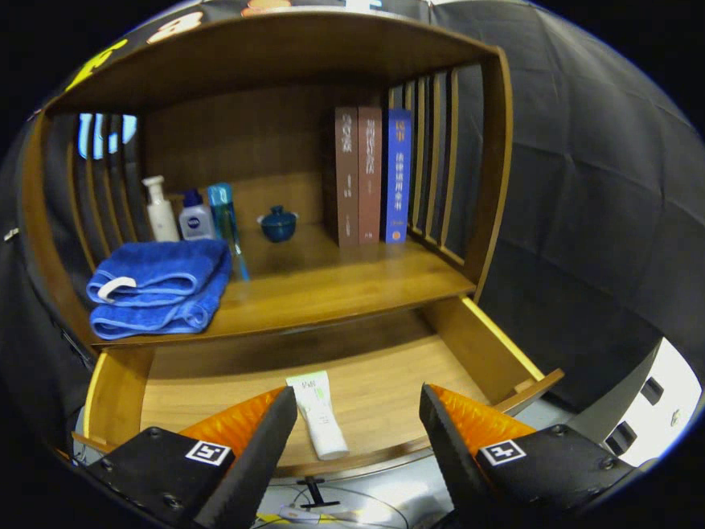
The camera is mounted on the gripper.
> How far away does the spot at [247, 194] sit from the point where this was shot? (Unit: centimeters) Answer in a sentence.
It's 49.9 centimetres away.
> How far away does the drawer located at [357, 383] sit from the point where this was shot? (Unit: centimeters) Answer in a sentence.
It's 30.7 centimetres away.
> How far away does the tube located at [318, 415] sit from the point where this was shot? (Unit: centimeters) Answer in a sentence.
It's 24.8 centimetres away.
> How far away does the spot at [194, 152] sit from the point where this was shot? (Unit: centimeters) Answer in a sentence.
It's 41.3 centimetres away.
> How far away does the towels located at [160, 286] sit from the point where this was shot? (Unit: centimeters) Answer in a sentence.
It's 24.0 centimetres away.
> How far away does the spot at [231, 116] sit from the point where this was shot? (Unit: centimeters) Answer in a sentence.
It's 39.9 centimetres away.
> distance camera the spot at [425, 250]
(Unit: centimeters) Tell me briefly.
Roughly 43.1 centimetres from the viewpoint.
